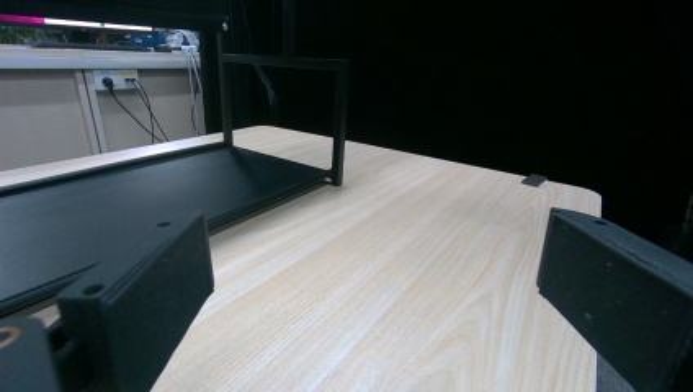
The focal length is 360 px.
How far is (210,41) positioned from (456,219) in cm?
128.2

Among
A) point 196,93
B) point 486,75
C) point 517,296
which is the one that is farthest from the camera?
point 196,93

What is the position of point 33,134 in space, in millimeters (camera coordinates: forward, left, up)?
(1294, 1148, 227)

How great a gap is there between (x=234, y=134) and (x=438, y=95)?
2.301 ft

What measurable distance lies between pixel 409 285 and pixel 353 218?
10.8 centimetres

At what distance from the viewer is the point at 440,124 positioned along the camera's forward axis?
3.646 feet

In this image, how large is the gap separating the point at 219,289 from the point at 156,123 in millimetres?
1666

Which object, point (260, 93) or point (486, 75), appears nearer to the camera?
point (486, 75)

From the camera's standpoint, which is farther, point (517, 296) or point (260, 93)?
point (260, 93)

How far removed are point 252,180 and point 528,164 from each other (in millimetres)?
881

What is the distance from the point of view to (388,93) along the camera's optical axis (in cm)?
118.3

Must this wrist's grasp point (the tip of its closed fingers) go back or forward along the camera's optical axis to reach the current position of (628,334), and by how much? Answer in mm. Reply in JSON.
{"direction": "back", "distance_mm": 45}

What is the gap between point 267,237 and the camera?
0.292 metres

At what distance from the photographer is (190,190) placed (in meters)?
0.348

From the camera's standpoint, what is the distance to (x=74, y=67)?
1.344m

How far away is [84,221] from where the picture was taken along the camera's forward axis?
0.923 feet

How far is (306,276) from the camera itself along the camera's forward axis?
24.8cm

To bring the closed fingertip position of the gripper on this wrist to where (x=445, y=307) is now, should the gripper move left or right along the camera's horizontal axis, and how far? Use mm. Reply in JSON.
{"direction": "right", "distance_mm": 52}

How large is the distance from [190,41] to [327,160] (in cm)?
172.3

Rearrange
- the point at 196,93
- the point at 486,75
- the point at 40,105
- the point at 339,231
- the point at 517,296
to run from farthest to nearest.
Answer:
the point at 196,93, the point at 40,105, the point at 486,75, the point at 339,231, the point at 517,296

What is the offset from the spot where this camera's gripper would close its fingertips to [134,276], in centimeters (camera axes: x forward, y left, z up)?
(-4.8, 4.9, -0.8)

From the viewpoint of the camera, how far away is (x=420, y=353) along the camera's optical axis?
0.187 metres

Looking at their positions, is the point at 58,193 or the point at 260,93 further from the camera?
the point at 260,93

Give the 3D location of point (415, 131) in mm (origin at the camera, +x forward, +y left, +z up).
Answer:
(1163, -228, 213)

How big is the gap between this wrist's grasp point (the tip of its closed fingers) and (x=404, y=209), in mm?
252

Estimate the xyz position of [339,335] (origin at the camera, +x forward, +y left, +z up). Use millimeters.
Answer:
(199, 4, -78)

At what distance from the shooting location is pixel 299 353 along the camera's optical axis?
188 millimetres
